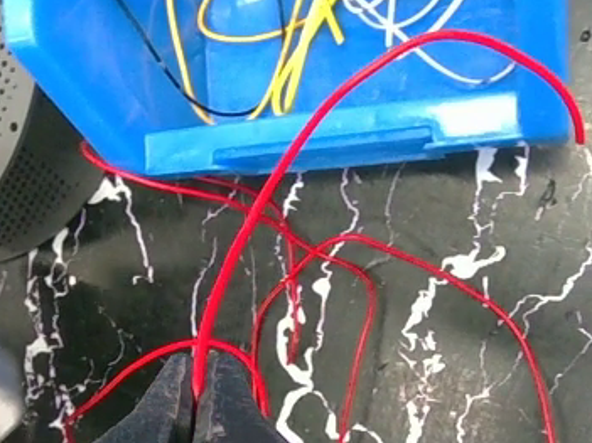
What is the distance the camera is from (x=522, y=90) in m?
0.21

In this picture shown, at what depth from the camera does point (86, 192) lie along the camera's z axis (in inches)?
13.13

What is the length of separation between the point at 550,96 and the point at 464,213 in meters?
0.08

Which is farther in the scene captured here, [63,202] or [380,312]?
[63,202]

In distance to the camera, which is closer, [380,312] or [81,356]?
[380,312]

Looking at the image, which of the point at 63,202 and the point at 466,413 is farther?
the point at 63,202

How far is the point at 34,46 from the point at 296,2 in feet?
0.38

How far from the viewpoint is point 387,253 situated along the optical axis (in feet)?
0.95

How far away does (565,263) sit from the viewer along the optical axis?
269 mm

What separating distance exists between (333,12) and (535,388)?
0.16 m

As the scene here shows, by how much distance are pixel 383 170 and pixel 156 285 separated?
0.11 m

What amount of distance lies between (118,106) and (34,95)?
0.04m

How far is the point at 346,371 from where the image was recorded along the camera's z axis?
29.5cm

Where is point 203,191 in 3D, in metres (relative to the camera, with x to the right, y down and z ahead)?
(-0.041, -0.013, 0.316)

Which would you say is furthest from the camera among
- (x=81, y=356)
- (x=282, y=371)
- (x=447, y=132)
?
(x=81, y=356)

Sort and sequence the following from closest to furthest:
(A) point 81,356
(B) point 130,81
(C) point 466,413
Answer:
(B) point 130,81 < (C) point 466,413 < (A) point 81,356

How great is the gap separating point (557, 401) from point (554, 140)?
10.3 cm

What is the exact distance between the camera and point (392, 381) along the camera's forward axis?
289 mm

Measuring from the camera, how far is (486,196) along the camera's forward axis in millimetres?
278

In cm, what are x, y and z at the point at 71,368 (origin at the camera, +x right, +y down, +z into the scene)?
(-10.8, 7.0, 34.0)

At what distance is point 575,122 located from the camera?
22.0 centimetres

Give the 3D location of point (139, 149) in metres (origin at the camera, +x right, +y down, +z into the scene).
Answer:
(-0.056, -0.025, 0.258)

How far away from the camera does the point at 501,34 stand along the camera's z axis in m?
0.27
